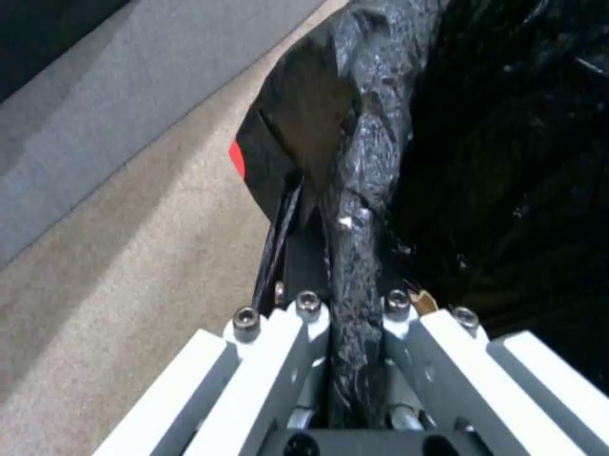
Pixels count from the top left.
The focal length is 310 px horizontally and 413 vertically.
<question>What's the distance from my viewpoint to the spot at (58, 111)? I need it in millimeters. Roughly is fine.</question>
<answer>380</answer>
<question>Quick one: depth of the spot at (120, 161)? I need it in millimeters. Roughly is fine.</question>
<answer>490</answer>
<question>How far back from the lens is the spot at (100, 210)? I need it in millimeters. Roughly is fine.</question>
<answer>469</answer>
<question>depth from camera for the spot at (65, 102)
I need it in millimeters. Roughly is fine.</question>
<answer>381</answer>
